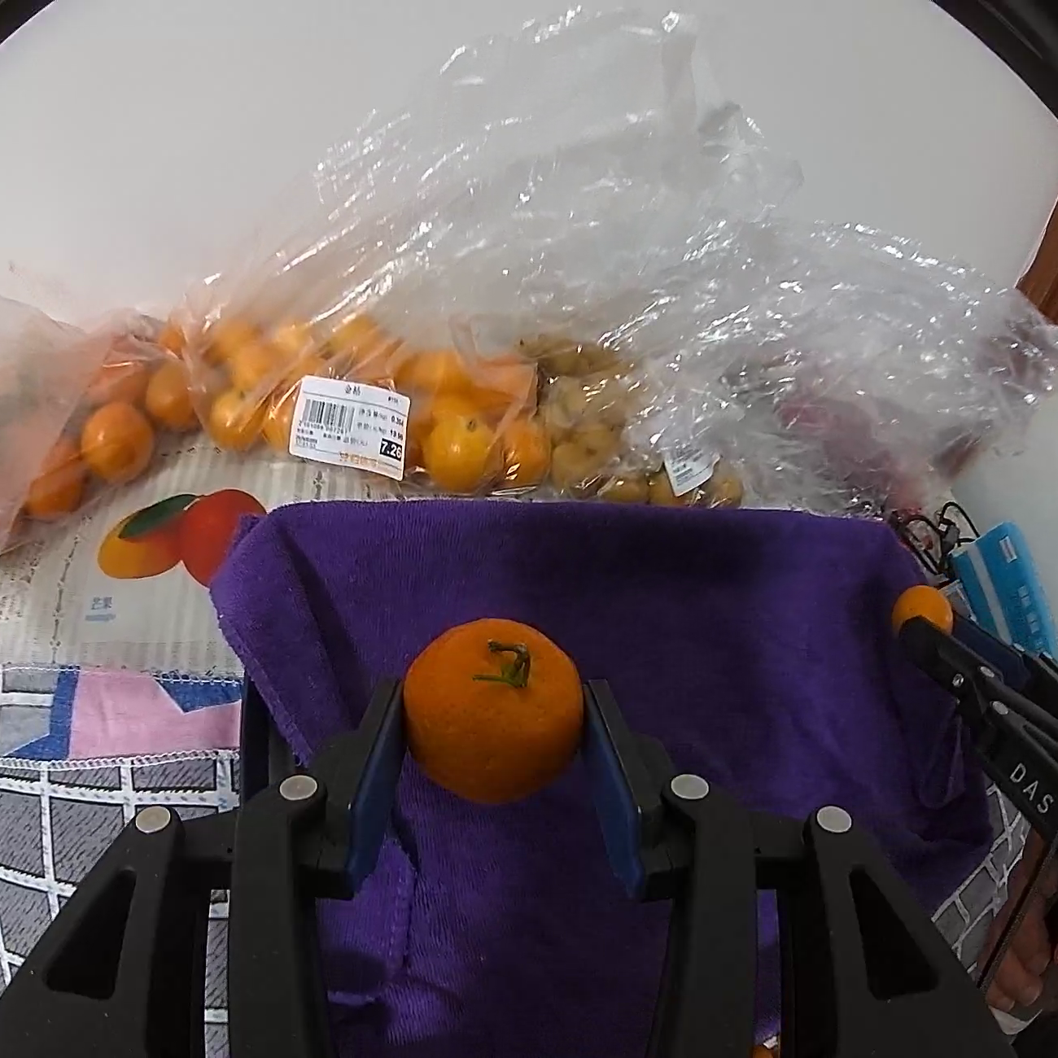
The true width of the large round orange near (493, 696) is 37 millimetres.
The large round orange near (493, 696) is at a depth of 96 millimetres.
